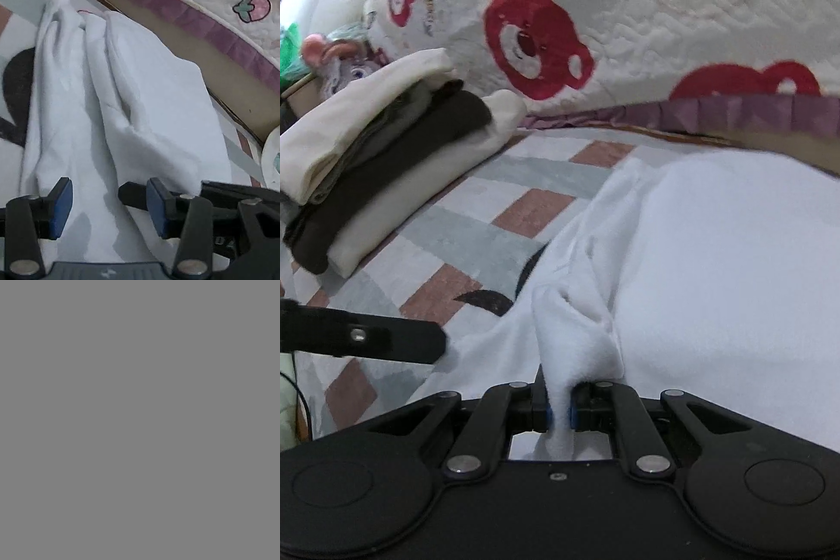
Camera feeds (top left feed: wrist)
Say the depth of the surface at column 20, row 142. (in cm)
Approximately 20.6 cm.
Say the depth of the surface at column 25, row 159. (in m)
Approximately 0.199 m.
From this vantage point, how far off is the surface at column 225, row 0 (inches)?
Approximately 18.1 in.
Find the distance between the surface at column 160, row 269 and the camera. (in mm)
Approximately 65 mm.
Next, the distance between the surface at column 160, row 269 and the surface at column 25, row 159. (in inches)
Approximately 6.4 in.
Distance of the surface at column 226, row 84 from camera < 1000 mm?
Yes.
